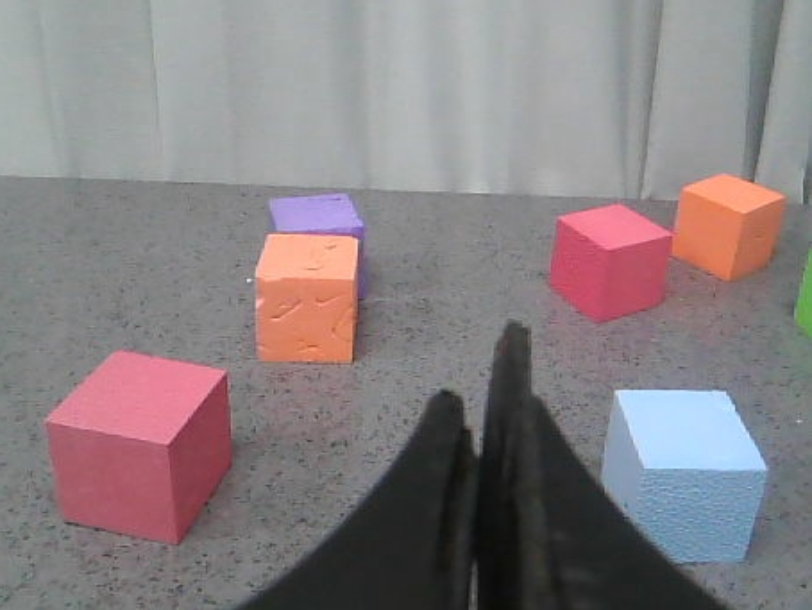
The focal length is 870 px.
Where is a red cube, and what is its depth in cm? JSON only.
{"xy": [142, 435], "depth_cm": 39.7}
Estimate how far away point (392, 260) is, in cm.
69.9
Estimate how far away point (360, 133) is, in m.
0.808
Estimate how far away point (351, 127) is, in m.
0.806
